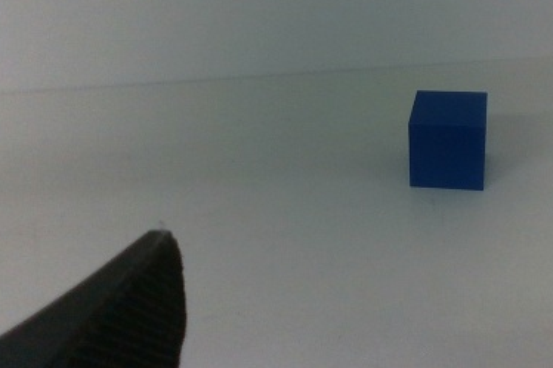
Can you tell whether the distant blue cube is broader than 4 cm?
yep
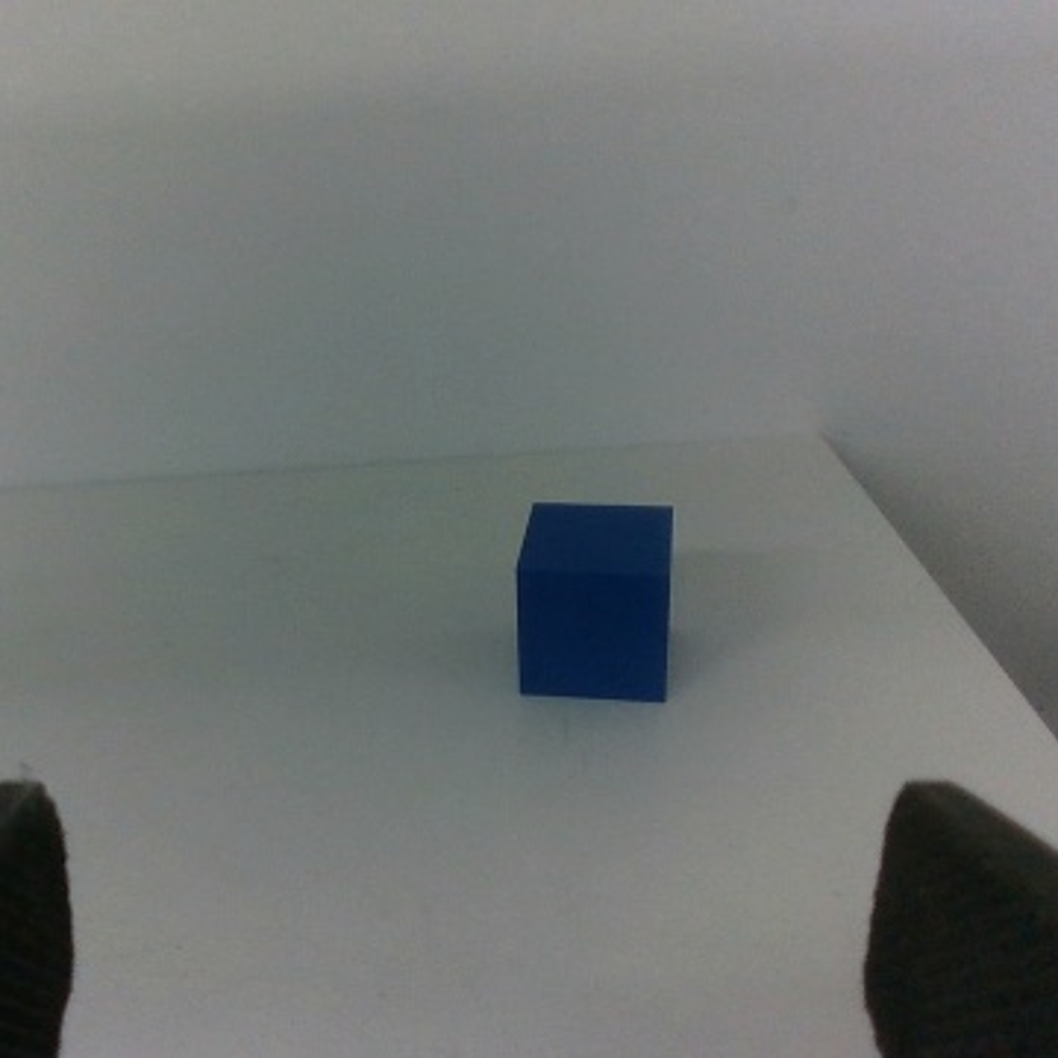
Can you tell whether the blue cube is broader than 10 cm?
nope
